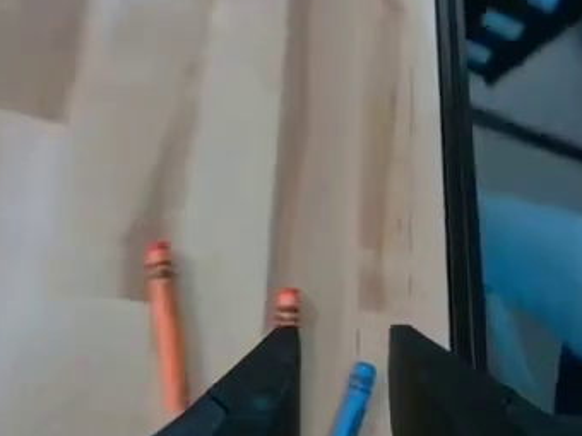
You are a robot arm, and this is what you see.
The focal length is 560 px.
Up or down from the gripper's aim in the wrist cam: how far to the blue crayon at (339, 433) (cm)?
8.4 centimeters down.
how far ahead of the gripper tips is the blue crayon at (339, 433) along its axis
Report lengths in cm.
About 8.5 centimeters.
